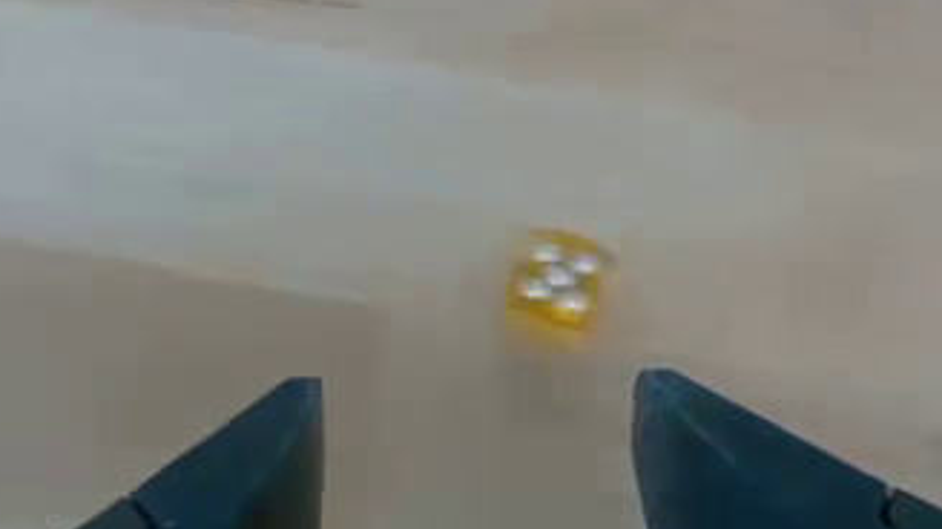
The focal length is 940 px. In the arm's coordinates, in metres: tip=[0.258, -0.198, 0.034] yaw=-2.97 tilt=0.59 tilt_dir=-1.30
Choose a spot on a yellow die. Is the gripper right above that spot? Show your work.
Yellow die: pixel (564, 263)
Where the gripper would land: (492, 439)
Gap right in the image ≈ 0.012 m
Gap up in the image ≈ 0.028 m
Image right, in the arm's axes = (cos(yaw), sin(yaw)) = (cos(-2.97), sin(-2.97)) = (-0.985, -0.171)
Image up, in the arm's axes = (-sin(yaw), cos(yaw)) = (0.171, -0.985)
Move = gap right * image right + gap up * image up = 0.012 * (-0.985, -0.171) + 0.028 * (0.171, -0.985) = (-0.007, -0.030) m
Goal = tip + move = (0.258, -0.198) + (-0.007, -0.030) = (0.251, -0.228) m
Length of the move = sqrt((-0.007)^2 + (-0.030)^2) = 0.031 m
Lined up (within 0.02 m)? 0.031 >= 0.02, so no
